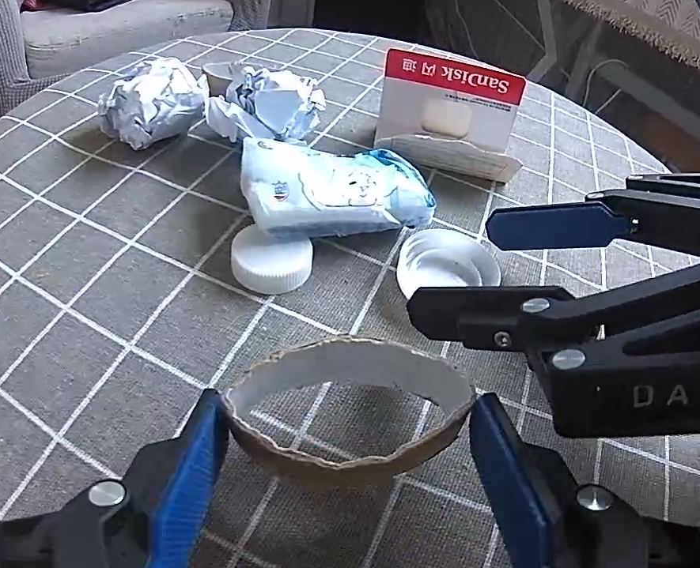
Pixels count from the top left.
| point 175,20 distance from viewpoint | 89 centimetres |
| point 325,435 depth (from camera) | 14 centimetres |
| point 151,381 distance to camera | 14 centimetres |
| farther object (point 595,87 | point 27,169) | point 595,87 |
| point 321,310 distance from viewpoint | 18 centimetres |
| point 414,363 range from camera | 14 centimetres |
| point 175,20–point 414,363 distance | 103 centimetres |
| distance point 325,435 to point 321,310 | 5 centimetres |
